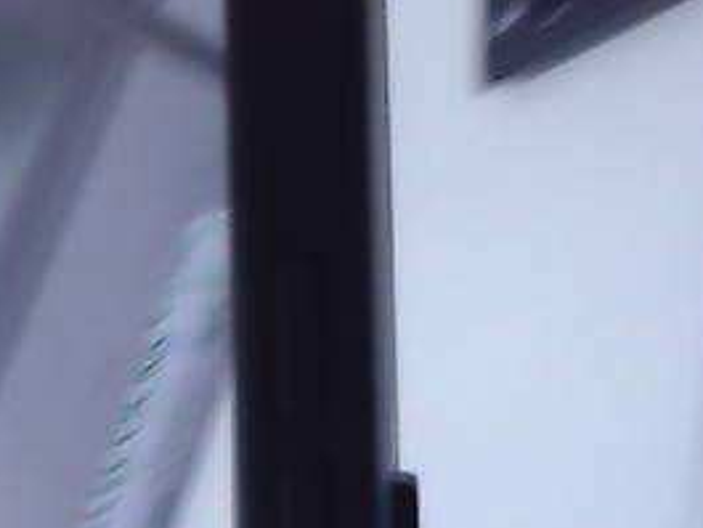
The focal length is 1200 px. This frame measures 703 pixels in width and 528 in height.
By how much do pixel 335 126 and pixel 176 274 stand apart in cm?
65.8

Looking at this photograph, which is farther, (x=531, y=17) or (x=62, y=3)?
(x=62, y=3)

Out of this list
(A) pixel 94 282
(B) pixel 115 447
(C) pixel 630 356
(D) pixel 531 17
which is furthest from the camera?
(A) pixel 94 282

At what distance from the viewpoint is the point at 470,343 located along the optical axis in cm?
38.1

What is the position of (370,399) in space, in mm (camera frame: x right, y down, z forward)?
(1, 10, 88)

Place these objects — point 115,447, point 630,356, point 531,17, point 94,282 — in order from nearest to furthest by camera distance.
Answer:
1. point 630,356
2. point 531,17
3. point 115,447
4. point 94,282

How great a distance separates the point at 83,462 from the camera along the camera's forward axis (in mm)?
766

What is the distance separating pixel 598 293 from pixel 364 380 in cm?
24.7

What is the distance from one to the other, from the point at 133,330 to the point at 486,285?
0.452m

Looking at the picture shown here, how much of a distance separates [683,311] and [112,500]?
1.483 ft

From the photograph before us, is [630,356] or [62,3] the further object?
[62,3]

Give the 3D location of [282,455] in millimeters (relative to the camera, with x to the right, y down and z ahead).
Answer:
(-5, 14, 88)

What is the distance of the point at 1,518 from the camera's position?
0.745 metres

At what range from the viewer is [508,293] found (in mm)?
373

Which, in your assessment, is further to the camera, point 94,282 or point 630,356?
point 94,282

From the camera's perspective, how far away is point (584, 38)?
38.1 centimetres

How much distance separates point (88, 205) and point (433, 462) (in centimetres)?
49.4

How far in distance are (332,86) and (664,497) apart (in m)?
0.199

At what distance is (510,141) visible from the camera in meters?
0.417

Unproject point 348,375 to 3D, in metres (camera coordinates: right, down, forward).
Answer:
(0.000, 0.008, 0.088)

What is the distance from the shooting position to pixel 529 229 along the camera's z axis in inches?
14.85

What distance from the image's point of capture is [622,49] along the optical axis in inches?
14.67

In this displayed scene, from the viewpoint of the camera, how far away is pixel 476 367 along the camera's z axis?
37.2 cm
